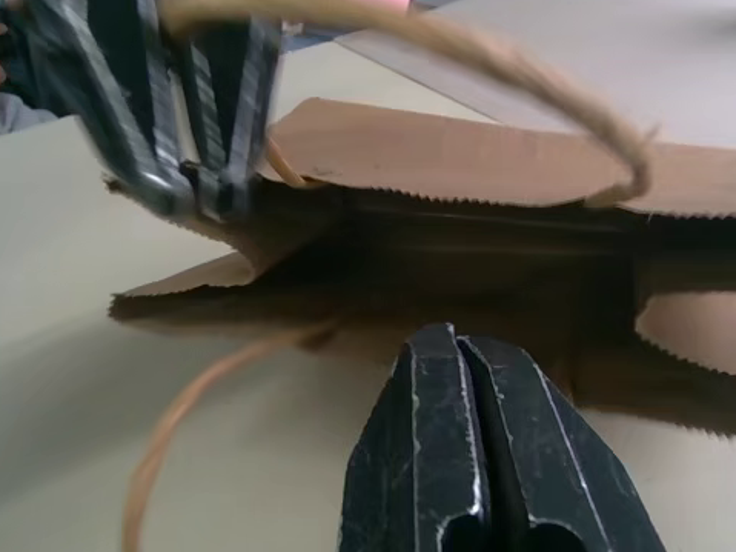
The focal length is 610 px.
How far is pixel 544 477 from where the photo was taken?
0.195 ft

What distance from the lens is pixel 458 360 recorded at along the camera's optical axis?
7.5cm

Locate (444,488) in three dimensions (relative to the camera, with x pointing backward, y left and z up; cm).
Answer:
(-5.8, -0.7, -2.0)

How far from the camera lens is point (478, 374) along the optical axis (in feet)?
0.248

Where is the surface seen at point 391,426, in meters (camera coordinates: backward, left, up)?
(-0.068, -0.003, -0.017)

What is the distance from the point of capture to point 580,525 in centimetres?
5.6

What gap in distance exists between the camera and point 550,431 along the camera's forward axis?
6.5 cm

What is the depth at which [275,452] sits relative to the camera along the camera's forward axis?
193 millimetres

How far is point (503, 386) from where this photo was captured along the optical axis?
7.1 centimetres

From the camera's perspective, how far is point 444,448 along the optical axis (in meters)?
0.062

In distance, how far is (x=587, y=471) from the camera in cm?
6.1

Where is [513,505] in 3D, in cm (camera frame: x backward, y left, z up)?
(-5.8, -1.4, -2.2)
